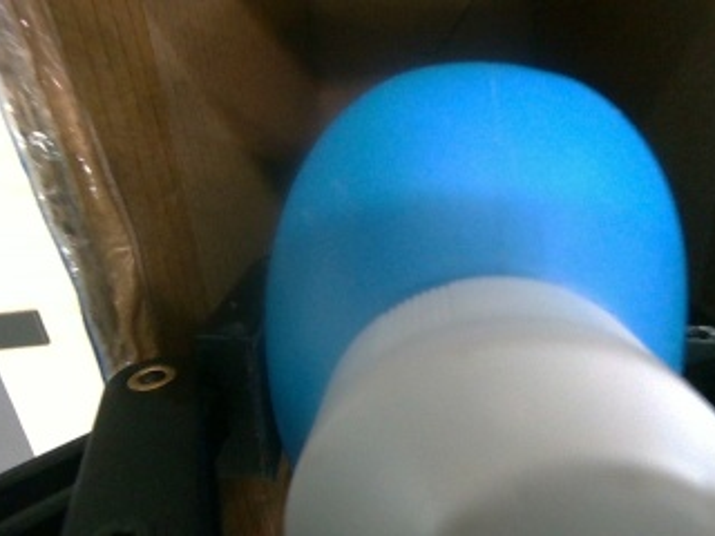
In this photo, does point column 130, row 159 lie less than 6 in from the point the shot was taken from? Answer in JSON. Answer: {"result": true}
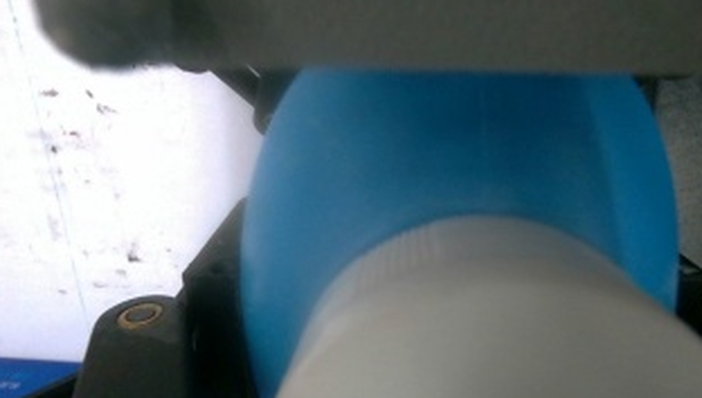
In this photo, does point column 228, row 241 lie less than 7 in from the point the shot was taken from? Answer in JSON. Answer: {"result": true}
